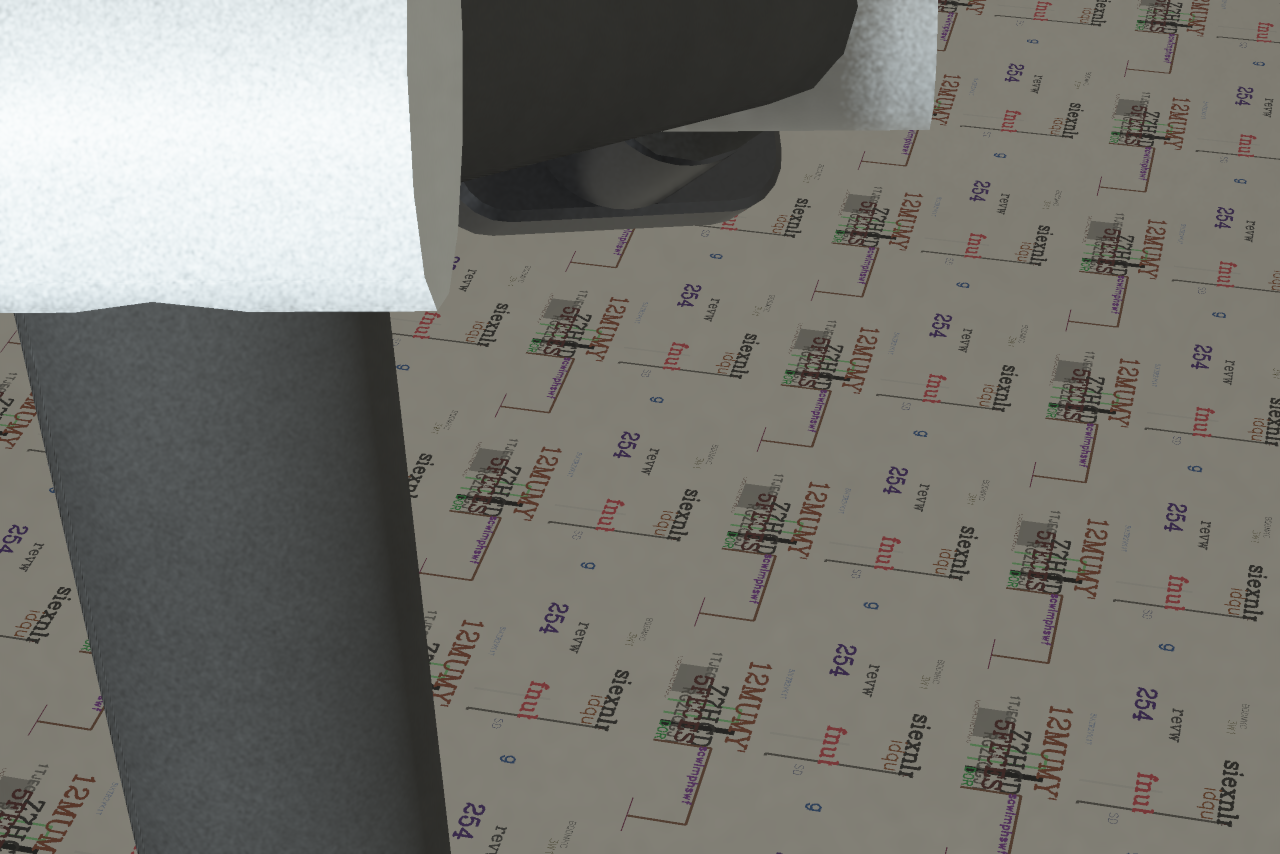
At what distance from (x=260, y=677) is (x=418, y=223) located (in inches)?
3.85

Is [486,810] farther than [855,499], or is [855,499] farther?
[855,499]

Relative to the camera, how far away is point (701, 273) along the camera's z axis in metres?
2.716

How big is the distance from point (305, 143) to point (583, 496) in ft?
6.875

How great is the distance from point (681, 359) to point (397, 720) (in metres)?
2.154

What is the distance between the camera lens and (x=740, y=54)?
580 millimetres

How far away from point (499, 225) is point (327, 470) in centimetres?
41.8

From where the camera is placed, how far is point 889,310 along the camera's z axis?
2.658 metres

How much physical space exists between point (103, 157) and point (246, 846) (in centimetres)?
14.1

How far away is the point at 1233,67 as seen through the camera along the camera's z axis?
3.001 meters

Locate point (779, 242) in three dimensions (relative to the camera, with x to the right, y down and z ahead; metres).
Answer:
(0.134, -0.177, 2.755)

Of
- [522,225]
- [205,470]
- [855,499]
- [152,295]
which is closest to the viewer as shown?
[152,295]

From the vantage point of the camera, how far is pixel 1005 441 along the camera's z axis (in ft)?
8.180

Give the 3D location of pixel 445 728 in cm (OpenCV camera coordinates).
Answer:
(-15.0, 23.3, 221.8)

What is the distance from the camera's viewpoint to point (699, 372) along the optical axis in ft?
8.488

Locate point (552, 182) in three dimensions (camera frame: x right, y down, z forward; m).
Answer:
(-0.025, -0.070, 0.821)

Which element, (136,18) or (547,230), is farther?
(547,230)

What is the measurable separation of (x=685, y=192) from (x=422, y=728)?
39.0cm

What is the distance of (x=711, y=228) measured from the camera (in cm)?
277.8

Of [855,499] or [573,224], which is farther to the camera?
[855,499]

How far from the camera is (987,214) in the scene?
9.140ft

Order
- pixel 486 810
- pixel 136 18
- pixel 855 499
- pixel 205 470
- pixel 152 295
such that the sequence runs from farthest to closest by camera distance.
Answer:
pixel 855 499 → pixel 486 810 → pixel 205 470 → pixel 152 295 → pixel 136 18

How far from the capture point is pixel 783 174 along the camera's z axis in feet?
9.364
